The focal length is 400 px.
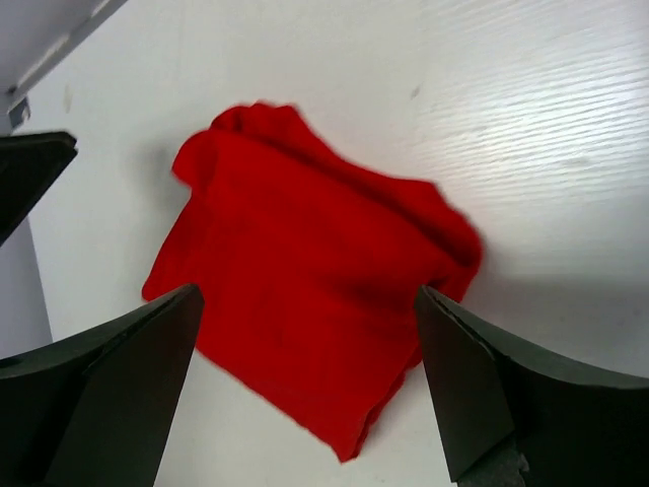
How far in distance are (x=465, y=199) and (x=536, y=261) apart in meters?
0.050

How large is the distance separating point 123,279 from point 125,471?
1.563 feet

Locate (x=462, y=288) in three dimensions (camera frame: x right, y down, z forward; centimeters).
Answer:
(8.0, 2.3, 22.9)

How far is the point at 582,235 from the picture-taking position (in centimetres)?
19.5

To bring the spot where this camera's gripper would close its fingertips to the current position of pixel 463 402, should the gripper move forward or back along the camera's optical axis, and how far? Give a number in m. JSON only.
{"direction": "back", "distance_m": 0.049}

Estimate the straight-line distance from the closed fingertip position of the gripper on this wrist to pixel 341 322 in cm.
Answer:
12.7

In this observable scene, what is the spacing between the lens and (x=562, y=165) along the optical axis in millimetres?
196

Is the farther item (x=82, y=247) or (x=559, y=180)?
(x=82, y=247)

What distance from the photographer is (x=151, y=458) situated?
107 millimetres

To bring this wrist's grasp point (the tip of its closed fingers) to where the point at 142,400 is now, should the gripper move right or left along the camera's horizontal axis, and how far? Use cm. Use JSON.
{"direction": "left", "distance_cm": 4.1}

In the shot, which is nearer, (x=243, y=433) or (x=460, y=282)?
(x=460, y=282)

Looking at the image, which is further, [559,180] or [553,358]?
[559,180]

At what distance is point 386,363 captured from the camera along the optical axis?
259 millimetres

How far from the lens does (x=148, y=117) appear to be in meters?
0.420

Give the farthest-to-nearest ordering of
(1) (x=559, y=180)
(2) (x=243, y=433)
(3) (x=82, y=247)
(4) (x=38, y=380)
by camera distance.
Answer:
(3) (x=82, y=247)
(2) (x=243, y=433)
(1) (x=559, y=180)
(4) (x=38, y=380)

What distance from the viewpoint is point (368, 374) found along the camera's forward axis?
26.5 centimetres

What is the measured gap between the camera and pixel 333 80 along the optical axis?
26.9 centimetres

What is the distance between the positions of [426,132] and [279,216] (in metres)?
0.115

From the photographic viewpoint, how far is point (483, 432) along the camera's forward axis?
0.088 meters

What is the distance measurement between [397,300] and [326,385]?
0.085m

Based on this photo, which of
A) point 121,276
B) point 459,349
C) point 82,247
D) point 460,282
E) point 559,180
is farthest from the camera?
point 82,247

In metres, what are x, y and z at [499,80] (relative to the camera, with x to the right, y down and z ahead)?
(0.092, -0.089, 0.207)

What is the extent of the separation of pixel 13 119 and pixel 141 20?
1.493ft

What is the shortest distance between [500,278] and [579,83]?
10.4cm

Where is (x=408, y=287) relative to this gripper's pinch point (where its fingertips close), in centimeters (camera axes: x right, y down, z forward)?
(5.7, 0.7, 9.3)

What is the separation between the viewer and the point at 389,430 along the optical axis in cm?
28.6

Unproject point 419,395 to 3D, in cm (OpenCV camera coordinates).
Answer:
(6.4, 9.8, 26.6)
